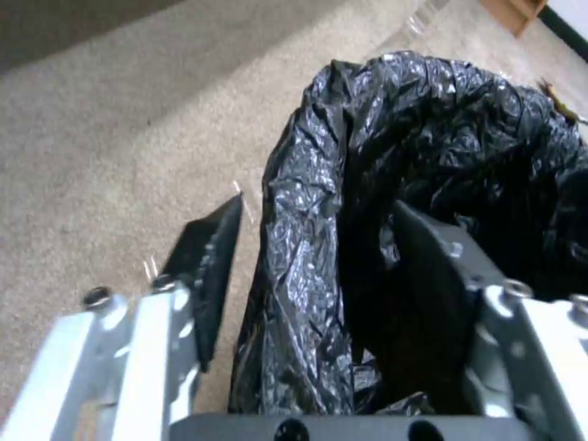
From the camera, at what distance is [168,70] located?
1.584 feet

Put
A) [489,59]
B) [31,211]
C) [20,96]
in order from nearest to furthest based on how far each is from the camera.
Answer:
[31,211] < [20,96] < [489,59]

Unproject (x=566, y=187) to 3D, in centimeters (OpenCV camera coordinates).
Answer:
(16.2, -1.4, 17.5)

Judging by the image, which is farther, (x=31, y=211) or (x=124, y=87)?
(x=124, y=87)

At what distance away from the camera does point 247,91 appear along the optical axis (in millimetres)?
524

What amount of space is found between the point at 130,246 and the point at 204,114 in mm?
198

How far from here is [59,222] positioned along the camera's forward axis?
0.344m

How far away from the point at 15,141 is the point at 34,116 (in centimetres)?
3.5

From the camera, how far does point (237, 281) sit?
387 mm

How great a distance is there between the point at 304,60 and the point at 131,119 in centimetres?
33.8

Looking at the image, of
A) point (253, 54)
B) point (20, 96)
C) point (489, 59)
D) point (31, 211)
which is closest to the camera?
point (31, 211)

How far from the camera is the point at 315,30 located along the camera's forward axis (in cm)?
65.7

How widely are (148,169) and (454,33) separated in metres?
0.921

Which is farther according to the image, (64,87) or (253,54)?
(253,54)

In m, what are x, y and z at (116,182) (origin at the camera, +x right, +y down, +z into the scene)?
(-0.231, -0.036, 0.385)

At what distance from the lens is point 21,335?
0.294 meters

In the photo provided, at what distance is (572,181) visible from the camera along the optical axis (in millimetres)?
170

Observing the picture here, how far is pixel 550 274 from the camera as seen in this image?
0.625ft

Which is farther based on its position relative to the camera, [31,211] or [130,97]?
[130,97]

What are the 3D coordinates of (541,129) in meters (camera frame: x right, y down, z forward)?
(0.151, -0.041, 0.179)

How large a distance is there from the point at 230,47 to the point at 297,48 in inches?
5.54

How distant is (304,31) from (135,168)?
0.424m

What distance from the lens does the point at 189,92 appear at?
482 mm
